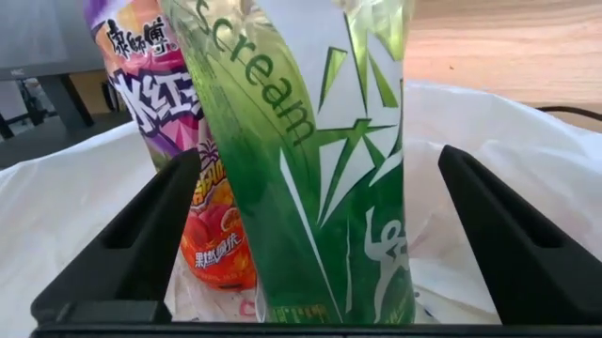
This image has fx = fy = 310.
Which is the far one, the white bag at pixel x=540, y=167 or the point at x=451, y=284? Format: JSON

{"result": "point at x=451, y=284"}

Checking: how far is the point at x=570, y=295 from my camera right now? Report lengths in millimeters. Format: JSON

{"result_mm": 62}

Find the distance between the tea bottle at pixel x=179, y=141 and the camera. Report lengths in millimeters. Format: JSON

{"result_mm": 140}

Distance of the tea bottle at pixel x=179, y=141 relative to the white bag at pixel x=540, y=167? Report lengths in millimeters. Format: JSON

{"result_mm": 160}

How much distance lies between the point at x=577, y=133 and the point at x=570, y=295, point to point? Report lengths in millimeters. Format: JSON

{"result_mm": 100}

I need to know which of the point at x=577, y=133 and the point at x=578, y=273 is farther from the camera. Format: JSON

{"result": "point at x=577, y=133"}

